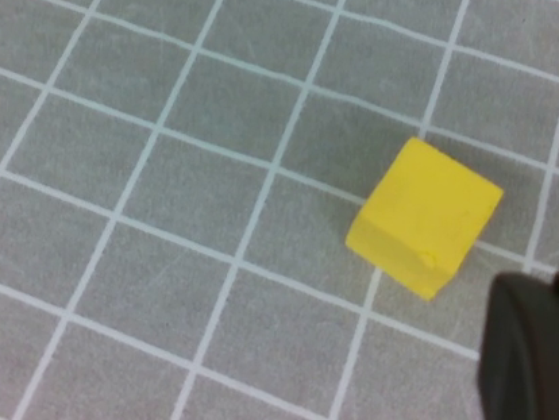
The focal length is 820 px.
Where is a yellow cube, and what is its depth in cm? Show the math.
Pixel: (428, 210)
Endpoints: (388, 273), (457, 162)
Size in the image = √((457 - 388)² + (273 - 162)²) = 131 px
True size ≈ 4.6 cm
Depth = focal length · true size / size in the image = 820 · 4.6 / 131 = 28.8 cm
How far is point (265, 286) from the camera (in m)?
0.289
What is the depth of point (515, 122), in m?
0.317
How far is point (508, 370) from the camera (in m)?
0.104
